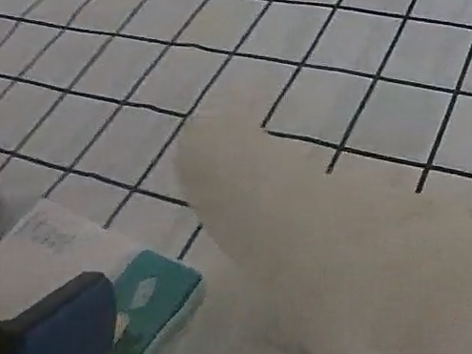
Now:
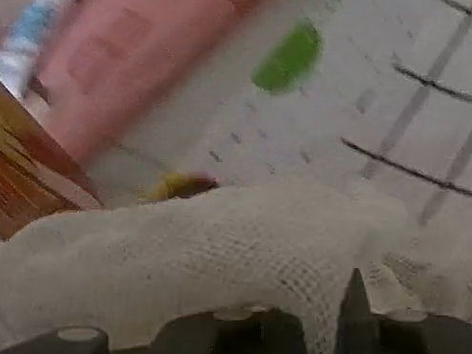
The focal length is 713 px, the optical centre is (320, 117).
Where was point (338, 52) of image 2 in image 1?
out of view
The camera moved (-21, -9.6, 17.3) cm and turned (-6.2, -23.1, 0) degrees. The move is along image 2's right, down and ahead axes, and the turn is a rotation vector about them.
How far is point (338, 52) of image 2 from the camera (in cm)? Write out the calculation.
In image 1: out of view, so can't triangulate
Estimated depth ≈ 41.9 cm
